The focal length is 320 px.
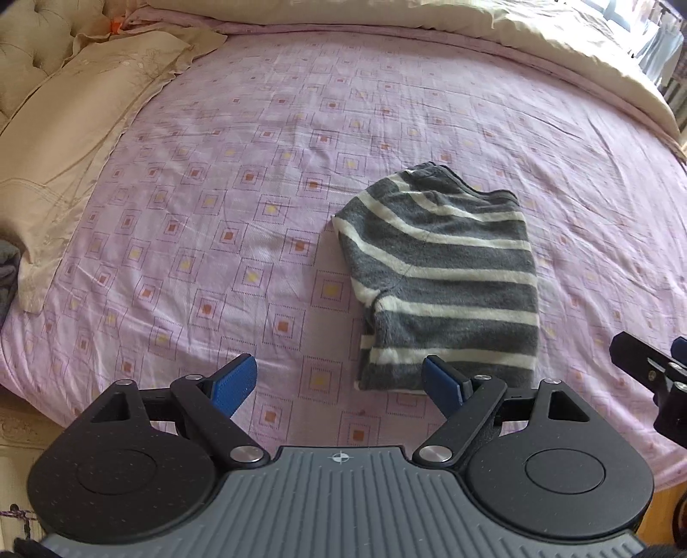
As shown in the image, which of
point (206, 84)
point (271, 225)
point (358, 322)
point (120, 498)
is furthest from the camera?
point (206, 84)

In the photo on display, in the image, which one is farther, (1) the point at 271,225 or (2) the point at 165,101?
(2) the point at 165,101

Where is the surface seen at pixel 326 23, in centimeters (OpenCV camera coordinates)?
(-3.9, -61.4, 55.7)

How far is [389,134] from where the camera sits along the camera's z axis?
40.3 centimetres

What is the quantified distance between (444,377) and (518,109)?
0.568 m

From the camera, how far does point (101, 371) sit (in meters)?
0.265

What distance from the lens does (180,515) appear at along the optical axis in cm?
4.1

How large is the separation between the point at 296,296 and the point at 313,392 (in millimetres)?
93

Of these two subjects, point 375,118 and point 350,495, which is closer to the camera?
point 350,495

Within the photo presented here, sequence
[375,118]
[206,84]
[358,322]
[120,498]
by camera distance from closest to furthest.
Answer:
[120,498] < [358,322] < [375,118] < [206,84]

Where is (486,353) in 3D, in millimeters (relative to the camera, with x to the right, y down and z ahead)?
(122, 57, 250)

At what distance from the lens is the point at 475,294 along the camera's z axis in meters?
0.269

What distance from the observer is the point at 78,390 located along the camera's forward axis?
0.836 feet

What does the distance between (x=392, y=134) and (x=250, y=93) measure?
25.8cm

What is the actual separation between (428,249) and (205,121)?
1.304ft

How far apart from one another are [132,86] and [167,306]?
0.511 m

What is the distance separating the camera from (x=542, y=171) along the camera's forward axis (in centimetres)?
38.7

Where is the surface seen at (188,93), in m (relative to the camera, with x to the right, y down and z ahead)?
(-0.290, -0.363, 0.468)

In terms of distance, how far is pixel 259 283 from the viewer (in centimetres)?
31.0

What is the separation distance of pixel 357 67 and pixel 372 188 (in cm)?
34.1

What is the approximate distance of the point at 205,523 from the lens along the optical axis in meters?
0.041

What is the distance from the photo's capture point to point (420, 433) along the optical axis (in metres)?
0.262

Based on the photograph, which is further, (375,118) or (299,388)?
(375,118)
